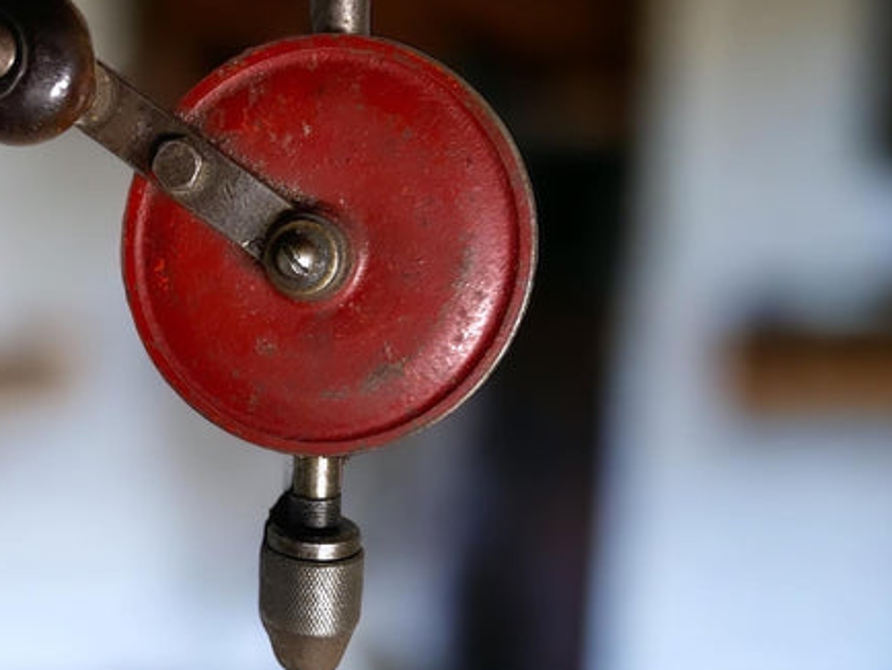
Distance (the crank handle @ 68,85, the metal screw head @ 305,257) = 79 mm
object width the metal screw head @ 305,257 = 23 mm
